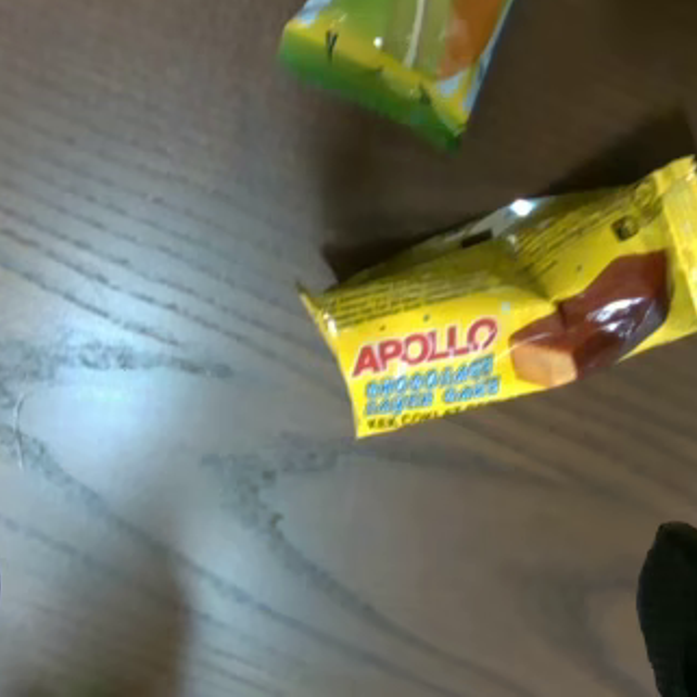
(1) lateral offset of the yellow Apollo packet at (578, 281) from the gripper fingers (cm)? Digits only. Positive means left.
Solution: -6.9
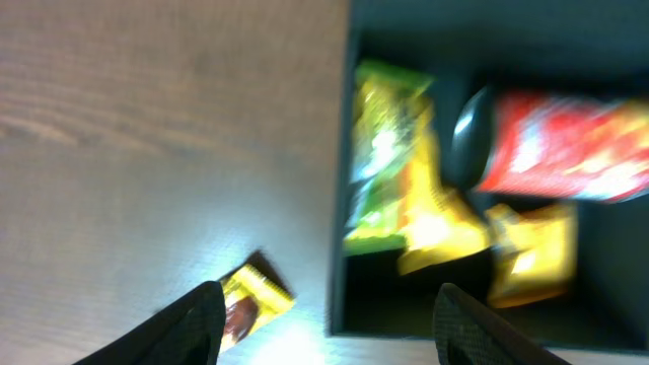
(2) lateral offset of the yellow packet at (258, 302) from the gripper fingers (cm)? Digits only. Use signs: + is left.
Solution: +5.4
